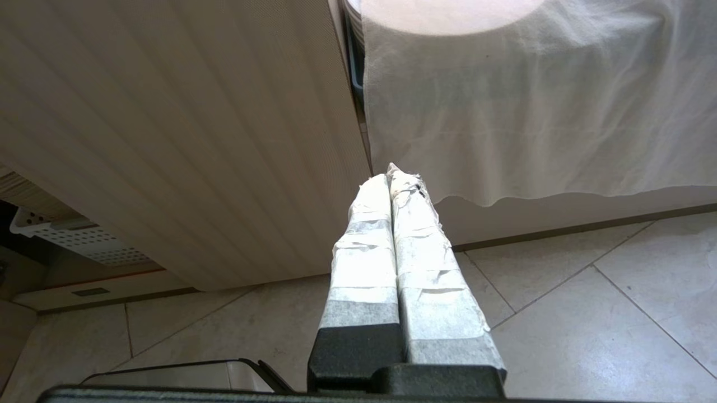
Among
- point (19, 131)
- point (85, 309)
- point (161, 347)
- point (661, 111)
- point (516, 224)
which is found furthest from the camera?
point (85, 309)

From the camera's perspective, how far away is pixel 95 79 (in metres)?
0.32

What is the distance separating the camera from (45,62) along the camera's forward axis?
11.84 inches

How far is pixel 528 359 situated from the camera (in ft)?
1.97

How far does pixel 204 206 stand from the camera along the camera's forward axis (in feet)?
1.65

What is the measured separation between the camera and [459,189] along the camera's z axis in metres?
0.52

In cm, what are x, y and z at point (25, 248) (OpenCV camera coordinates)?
(-77.2, 10.3, 81.5)

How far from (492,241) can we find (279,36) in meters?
0.57

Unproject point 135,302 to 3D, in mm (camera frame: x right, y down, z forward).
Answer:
(-516, 228, 816)

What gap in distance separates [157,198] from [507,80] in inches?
18.07

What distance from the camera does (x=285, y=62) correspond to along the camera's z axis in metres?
0.32

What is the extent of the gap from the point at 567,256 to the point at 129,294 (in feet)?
3.00

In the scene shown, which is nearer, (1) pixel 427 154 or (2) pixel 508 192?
(1) pixel 427 154

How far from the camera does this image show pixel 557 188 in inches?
20.70

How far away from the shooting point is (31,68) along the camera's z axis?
0.999 feet

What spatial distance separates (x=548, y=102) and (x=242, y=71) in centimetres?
32.9

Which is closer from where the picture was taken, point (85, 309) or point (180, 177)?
point (180, 177)

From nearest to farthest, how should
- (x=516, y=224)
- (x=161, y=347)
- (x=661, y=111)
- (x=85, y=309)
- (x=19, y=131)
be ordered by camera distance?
(x=19, y=131) < (x=661, y=111) < (x=516, y=224) < (x=161, y=347) < (x=85, y=309)

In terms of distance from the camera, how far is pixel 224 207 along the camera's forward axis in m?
0.51

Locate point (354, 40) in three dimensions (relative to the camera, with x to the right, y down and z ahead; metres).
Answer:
(-0.005, -0.181, 0.395)

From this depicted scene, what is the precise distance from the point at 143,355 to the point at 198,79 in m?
0.67

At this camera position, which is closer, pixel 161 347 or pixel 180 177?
pixel 180 177

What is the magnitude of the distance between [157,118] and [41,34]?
0.345ft
